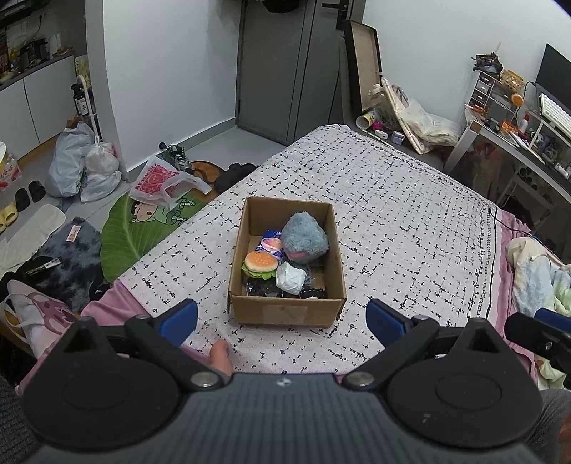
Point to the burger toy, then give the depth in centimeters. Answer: (261, 265), 41.6cm
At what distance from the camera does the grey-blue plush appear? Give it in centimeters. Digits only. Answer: 42.0
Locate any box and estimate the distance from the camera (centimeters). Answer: (287, 262), 42.3cm
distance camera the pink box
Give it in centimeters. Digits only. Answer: Not found
